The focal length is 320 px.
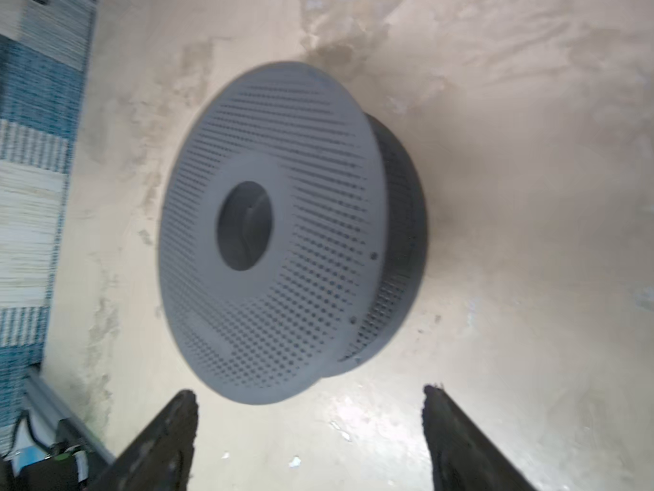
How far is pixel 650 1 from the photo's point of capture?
0.512ft

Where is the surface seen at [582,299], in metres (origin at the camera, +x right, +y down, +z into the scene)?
(0.122, 0.024, 0.164)

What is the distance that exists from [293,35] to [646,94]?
249mm

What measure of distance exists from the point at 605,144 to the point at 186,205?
0.256m

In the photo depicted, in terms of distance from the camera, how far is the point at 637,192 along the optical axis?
0.155 meters

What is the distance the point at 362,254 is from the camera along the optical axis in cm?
15.4

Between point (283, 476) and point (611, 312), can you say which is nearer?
point (611, 312)

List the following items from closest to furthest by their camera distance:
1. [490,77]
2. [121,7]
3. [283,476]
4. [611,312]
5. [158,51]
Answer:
[611,312] < [490,77] < [283,476] < [158,51] < [121,7]

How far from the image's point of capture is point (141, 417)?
1.216 ft

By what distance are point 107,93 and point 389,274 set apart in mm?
603

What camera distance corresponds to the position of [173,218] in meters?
0.247

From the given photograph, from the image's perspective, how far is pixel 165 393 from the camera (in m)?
0.349

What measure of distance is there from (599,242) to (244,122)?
0.205 metres

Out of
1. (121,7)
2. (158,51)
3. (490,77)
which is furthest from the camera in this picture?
(121,7)

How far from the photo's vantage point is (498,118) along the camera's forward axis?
0.188 metres

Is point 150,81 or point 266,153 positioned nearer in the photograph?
point 266,153

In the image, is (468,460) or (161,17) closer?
(468,460)

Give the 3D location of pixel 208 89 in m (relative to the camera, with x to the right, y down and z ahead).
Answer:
(-0.136, -0.167, 0.351)

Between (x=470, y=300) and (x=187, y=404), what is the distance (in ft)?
0.515

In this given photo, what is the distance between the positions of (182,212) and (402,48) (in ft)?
0.645

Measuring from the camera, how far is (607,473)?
15.5 cm

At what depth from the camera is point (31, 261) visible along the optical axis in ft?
1.987

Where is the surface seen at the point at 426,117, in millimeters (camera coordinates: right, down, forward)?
(64, -79, 211)
